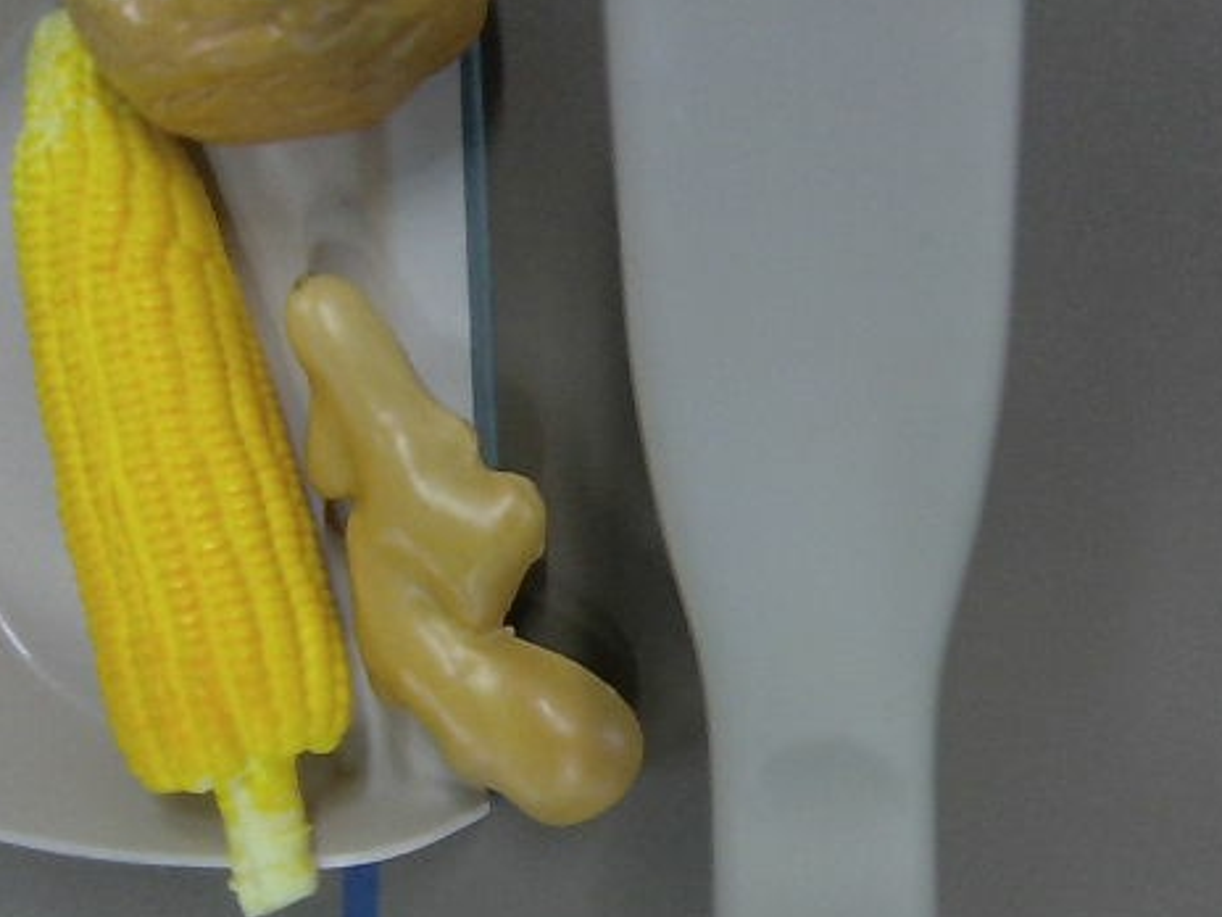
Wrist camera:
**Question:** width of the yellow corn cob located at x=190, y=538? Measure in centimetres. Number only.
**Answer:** 4.7

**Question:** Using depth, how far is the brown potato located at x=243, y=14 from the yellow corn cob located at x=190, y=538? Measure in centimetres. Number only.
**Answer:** 10.6

